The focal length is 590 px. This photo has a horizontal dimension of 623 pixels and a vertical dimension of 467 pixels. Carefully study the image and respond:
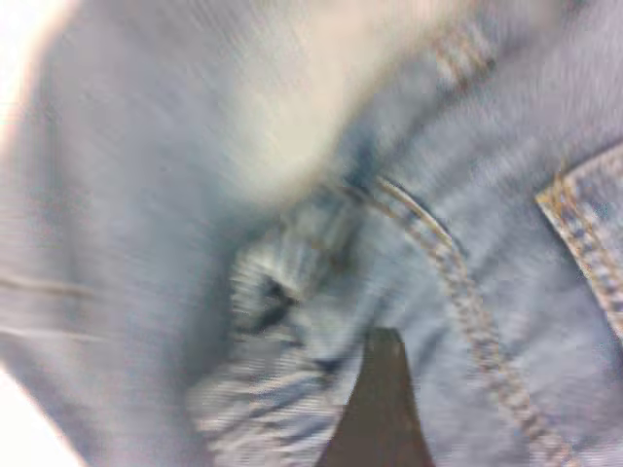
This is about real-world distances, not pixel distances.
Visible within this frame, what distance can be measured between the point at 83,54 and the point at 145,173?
0.041 metres

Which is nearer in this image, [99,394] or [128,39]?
[128,39]

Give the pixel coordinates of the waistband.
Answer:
(264,293)

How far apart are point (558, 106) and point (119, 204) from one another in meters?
0.147

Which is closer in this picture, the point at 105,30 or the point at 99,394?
the point at 105,30

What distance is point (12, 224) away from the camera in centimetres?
20.8

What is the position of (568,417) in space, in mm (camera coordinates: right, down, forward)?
(91, 65, 219)

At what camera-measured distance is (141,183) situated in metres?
0.201

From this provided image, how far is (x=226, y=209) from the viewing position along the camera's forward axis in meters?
0.204

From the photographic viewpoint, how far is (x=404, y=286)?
0.206 meters

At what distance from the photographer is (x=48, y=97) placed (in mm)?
192

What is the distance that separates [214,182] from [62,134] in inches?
2.01

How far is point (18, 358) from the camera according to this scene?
21.9 cm

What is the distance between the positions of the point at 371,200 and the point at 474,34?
0.201ft

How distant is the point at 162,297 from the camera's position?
21.3cm

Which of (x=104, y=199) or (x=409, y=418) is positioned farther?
(x=104, y=199)

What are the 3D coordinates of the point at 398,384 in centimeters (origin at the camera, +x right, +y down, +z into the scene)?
(1.4, 2.5, 10.1)

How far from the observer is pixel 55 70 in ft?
0.617
